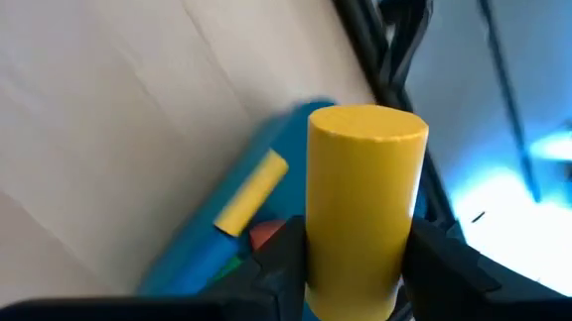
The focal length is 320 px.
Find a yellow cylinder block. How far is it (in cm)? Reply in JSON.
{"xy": [367, 138], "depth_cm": 7.2}
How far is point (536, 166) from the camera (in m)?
1.816
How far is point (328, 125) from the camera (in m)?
0.079
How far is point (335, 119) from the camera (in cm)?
8.4
